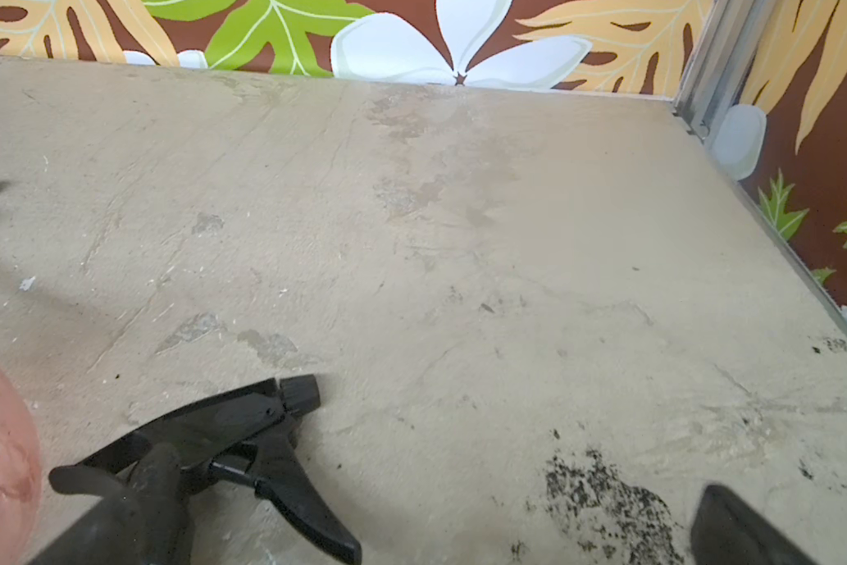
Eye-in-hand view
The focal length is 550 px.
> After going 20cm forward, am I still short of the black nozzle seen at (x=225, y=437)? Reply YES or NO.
NO
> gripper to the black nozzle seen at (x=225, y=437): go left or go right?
left
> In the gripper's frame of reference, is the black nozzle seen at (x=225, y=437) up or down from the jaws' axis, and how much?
7.1cm down
